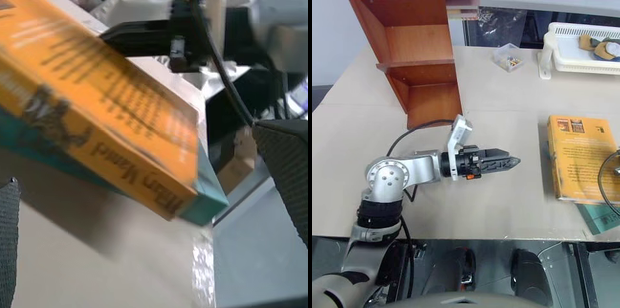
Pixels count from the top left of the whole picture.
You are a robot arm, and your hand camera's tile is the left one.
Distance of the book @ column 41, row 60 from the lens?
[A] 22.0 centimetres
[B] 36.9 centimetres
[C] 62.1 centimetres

A

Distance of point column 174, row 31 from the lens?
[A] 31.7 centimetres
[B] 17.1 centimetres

A

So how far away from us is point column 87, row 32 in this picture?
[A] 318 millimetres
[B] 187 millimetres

A

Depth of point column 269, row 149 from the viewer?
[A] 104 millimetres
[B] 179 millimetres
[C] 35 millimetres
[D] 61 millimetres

A

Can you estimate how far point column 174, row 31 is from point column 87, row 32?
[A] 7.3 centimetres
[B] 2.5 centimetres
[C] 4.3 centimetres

A

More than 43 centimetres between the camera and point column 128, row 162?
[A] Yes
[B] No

B

